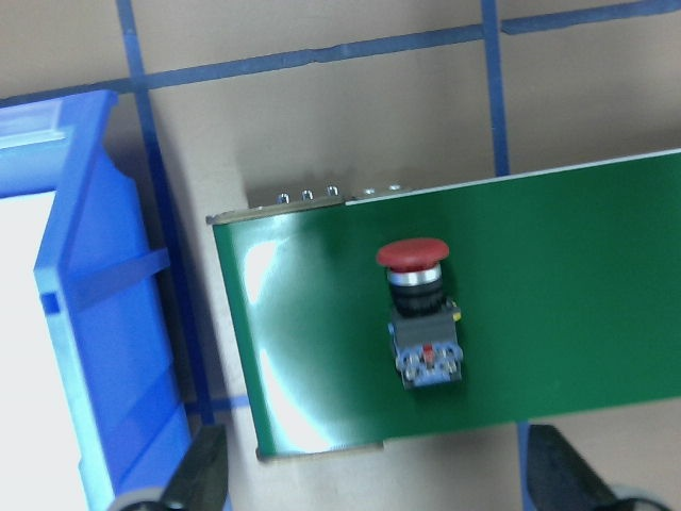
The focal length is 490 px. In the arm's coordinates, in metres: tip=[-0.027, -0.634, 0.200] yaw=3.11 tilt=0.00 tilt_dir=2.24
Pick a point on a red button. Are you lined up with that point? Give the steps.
Red button: pixel (417, 254)
Going straight down, the gripper lands at: (365, 327)
Offset right in the image: about 0.030 m
Offset up in the image: about 0.045 m
Image right, in the arm's axes = (cos(yaw), sin(yaw)) = (cos(3.11), sin(3.11)) = (-1.000, 0.032)
Image up, in the arm's axes = (-sin(yaw), cos(yaw)) = (-0.032, -1.000)
Move = offset right * image right + offset up * image up = 0.030 * (-1.000, 0.032) + 0.045 * (-0.032, -1.000) = (-0.031, -0.044) m
New position = tip + move = (-0.027, -0.634) + (-0.031, -0.044) = (-0.058, -0.678) m
Distance to move = sqrt((-0.031)^2 + (-0.044)^2) = 0.054 m
Lined up (within 0.02 m)? 0.054 >= 0.02, so no
